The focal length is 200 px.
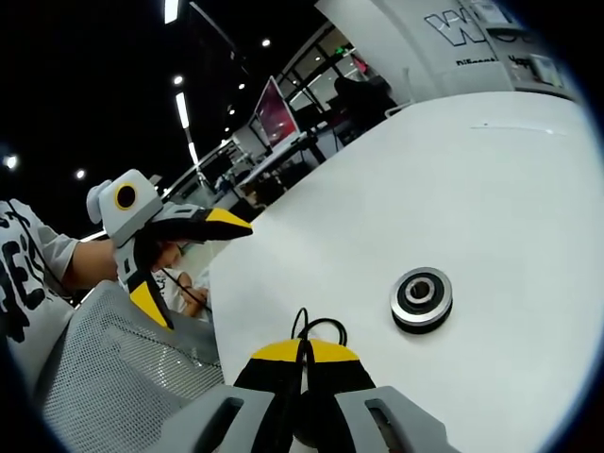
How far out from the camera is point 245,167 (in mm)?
3805

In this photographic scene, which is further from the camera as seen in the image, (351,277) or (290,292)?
(290,292)

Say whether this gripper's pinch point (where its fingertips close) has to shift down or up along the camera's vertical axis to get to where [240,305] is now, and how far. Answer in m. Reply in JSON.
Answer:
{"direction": "down", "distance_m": 0.024}

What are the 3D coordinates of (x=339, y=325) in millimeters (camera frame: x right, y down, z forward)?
(26, 64, 140)

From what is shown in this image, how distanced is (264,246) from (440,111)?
25.60 inches

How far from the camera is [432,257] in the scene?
0.136 m

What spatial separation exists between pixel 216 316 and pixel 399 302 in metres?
0.249

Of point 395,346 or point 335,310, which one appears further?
point 335,310

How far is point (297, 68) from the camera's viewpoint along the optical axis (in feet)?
9.537

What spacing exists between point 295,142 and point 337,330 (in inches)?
21.35

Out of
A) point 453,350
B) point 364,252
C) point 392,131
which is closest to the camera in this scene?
point 453,350

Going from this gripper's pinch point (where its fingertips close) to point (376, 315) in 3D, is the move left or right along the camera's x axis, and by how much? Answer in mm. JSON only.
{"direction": "right", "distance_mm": 48}

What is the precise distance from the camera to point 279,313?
0.627 ft

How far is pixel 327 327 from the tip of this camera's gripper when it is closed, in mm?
27

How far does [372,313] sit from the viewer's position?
134 mm

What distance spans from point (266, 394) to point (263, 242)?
1.069ft

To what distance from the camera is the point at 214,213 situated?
6.72 inches

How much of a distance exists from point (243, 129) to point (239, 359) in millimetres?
5198

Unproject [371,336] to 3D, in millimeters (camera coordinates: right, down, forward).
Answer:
(46, 66, 120)

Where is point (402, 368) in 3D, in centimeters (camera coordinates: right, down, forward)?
(5.8, 7.6, 9.0)

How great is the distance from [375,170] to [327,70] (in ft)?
12.199

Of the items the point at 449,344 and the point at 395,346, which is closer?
the point at 449,344

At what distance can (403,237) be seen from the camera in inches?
6.80

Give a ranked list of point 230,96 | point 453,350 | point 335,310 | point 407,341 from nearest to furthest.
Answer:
point 453,350 < point 407,341 < point 335,310 < point 230,96

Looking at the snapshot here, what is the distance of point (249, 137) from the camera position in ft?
14.210

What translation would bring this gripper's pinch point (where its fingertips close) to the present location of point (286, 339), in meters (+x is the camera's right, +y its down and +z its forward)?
(-0.020, 0.025, 0.035)

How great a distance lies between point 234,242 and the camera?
1.601 ft
